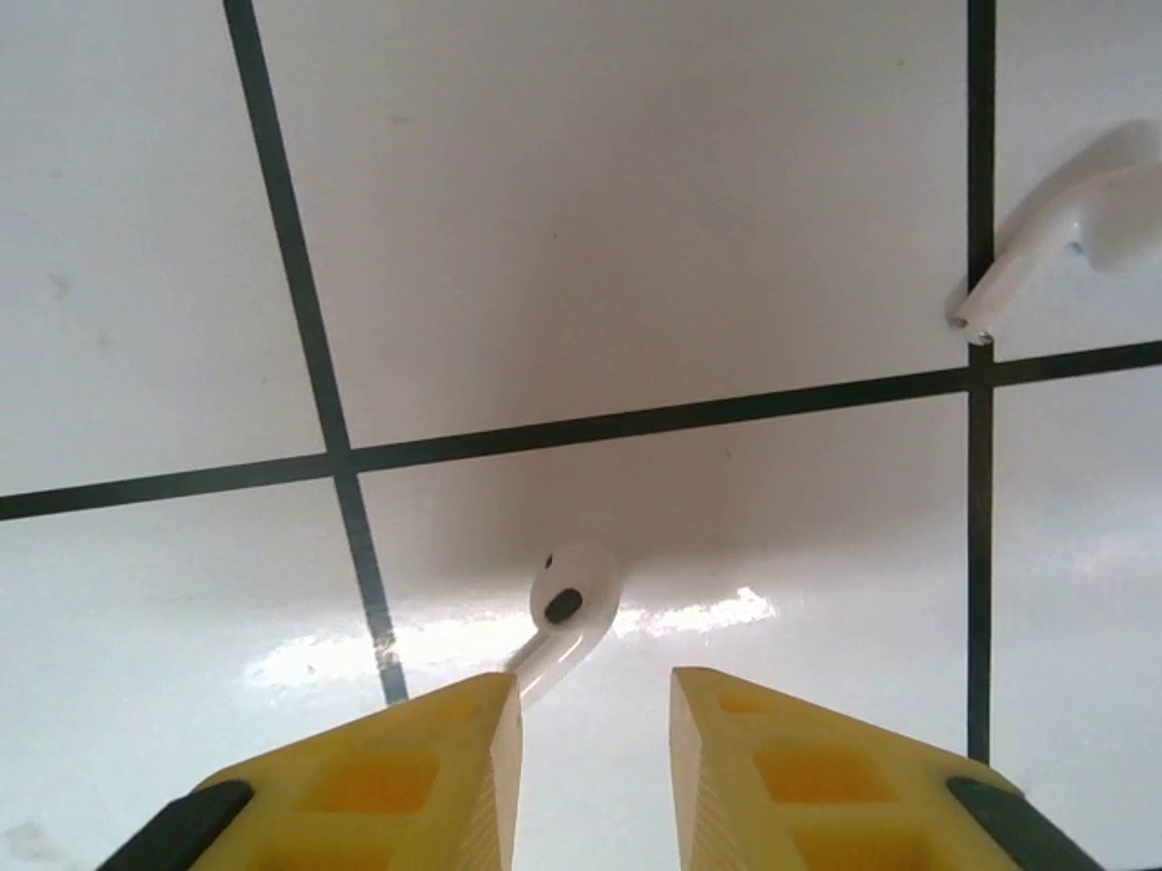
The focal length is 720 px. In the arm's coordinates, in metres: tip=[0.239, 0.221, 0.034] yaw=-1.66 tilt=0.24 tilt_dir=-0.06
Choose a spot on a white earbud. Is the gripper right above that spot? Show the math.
White earbud: pixel (572, 605)
Going straight down, the gripper lands at: (595, 614)
Offset right in the image ≈ -0.003 m
Offset up in the image ≈ 0.003 m
Image right, in the arm's axes = (cos(yaw), sin(yaw)) = (cos(-1.66), sin(-1.66)) = (-0.089, -0.996)
Image up, in the arm's axes = (-sin(yaw), cos(yaw)) = (0.996, -0.089)
Move = offset right × image right + offset up × image up = -0.003 × (-0.089, -0.996) + 0.003 × (0.996, -0.089) = (0.003, 0.003) m
Goal = tip + move = (0.239, 0.221) + (0.003, 0.003) = (0.242, 0.224) m
Length of the move = √(0.003² + 0.003²) = 0.004 m
Lined up (within 0.02 m)? 0.004 < 0.02, so yes
